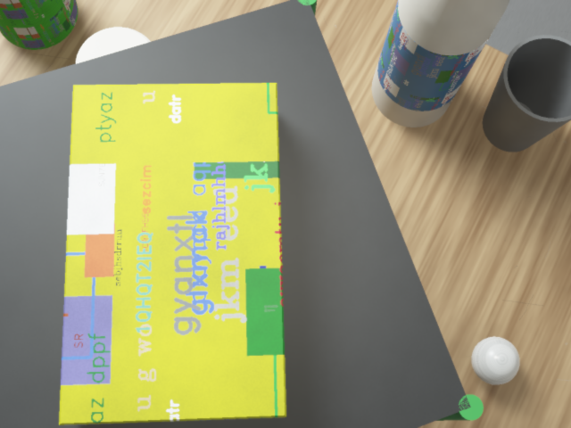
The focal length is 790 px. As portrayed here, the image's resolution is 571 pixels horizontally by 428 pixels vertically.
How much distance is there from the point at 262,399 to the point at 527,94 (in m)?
0.48

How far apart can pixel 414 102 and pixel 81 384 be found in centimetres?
41.9

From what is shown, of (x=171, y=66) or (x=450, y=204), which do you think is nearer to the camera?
(x=171, y=66)

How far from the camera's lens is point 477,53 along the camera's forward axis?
607mm

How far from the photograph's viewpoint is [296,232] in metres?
0.42

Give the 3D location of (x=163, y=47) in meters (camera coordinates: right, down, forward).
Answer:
(-0.067, -0.092, 0.441)

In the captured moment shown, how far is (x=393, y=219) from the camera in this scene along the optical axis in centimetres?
42.0

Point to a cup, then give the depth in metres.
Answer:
(541, 88), 0.708 metres

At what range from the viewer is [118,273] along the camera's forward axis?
14.60 inches

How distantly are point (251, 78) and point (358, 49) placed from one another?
338 millimetres

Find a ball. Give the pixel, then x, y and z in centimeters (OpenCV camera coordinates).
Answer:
(495, 360), at (17.2, 12.0, 64.4)

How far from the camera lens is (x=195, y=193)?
1.252 ft

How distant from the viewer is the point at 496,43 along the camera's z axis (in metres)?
1.64

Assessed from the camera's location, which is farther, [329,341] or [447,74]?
[447,74]

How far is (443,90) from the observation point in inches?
25.85

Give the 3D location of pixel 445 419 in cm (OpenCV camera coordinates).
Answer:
(8.9, 11.5, 44.0)

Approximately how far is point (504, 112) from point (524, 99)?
0.283 feet

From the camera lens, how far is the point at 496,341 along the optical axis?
65.5 cm

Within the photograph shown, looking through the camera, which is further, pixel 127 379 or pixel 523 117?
pixel 523 117

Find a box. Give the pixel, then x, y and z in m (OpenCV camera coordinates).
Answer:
(173, 255), at (-0.053, 0.019, 0.374)
